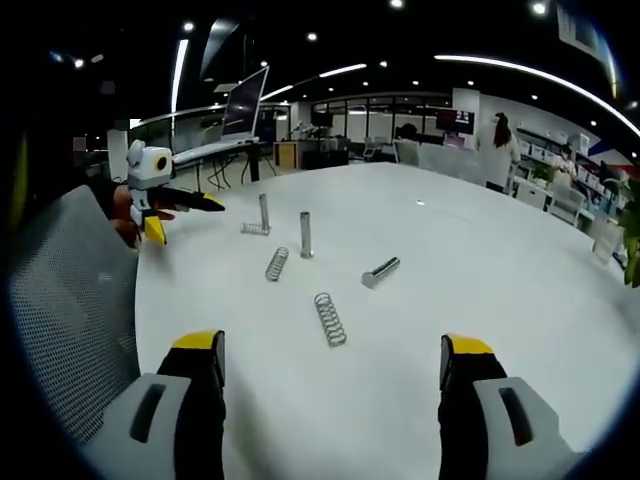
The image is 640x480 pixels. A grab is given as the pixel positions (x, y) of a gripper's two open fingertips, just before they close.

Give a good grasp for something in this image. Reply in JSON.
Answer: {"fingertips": [[371, 266], [393, 277]]}

